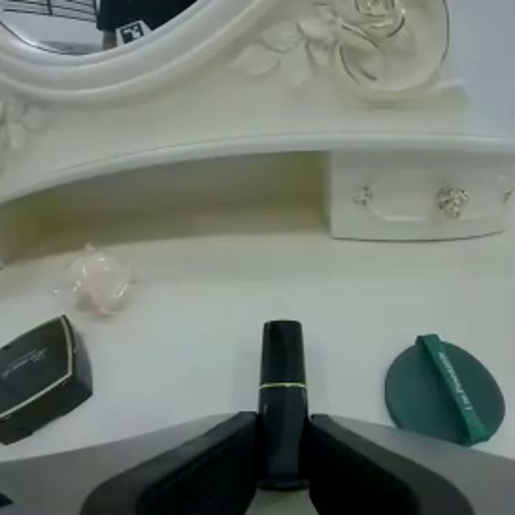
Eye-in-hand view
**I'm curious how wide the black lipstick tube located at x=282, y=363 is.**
approximately 20 millimeters

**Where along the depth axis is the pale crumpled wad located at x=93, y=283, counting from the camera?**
approximately 166 millimeters

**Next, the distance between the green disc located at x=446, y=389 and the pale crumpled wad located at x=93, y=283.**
approximately 210 millimeters

